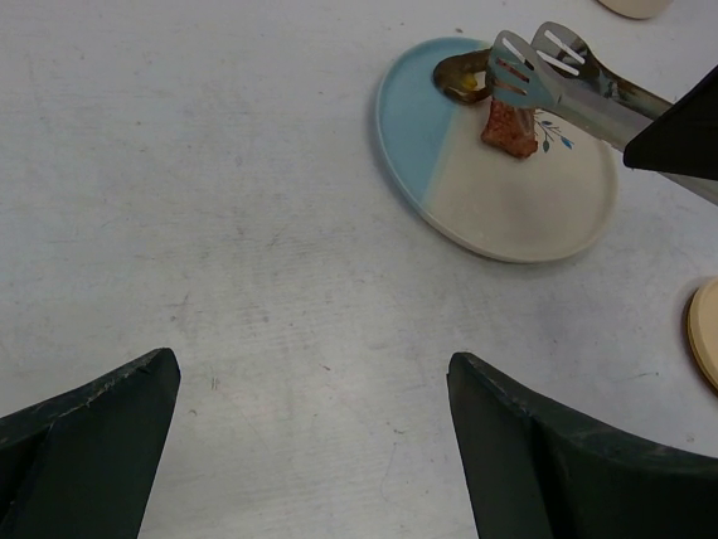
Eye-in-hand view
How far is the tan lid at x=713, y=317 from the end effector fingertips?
Approx. 380mm
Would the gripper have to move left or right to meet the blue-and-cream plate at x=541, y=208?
Right
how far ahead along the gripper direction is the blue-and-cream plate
Approx. 217mm
